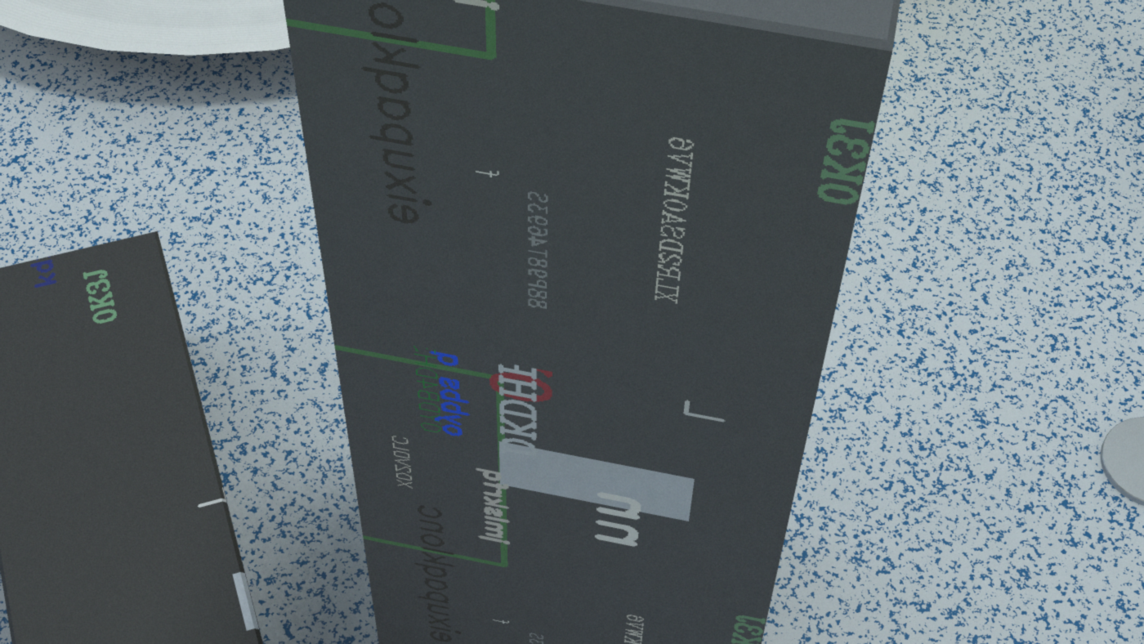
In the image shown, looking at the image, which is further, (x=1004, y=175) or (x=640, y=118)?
(x=1004, y=175)

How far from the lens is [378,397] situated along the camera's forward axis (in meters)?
0.275

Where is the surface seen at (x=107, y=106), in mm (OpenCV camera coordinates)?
(-125, -58, 480)

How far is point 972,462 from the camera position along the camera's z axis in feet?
1.364

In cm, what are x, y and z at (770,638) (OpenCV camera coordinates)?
(4.3, 6.9, 38.7)

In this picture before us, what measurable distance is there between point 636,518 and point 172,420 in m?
0.127

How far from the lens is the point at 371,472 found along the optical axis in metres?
0.294

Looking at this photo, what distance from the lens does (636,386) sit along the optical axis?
0.258 meters

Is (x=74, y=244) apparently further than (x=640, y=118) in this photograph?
Yes

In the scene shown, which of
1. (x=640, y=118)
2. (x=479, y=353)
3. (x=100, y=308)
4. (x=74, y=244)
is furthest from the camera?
(x=74, y=244)

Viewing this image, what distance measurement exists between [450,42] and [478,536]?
11.5cm

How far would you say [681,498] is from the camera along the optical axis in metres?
0.279

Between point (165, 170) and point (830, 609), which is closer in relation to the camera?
point (830, 609)

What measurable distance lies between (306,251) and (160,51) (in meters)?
0.067

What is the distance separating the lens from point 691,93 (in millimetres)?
209

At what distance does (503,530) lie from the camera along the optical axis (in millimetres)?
299

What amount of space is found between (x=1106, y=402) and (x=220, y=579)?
214mm

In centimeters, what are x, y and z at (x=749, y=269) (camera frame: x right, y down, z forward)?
(2.3, -0.7, 23.2)

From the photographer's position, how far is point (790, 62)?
0.202 m

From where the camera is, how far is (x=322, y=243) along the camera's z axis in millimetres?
248

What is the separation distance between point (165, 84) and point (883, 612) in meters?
0.240

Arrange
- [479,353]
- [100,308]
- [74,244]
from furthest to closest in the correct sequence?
[74,244] → [100,308] → [479,353]

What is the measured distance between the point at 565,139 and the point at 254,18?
10.98 inches
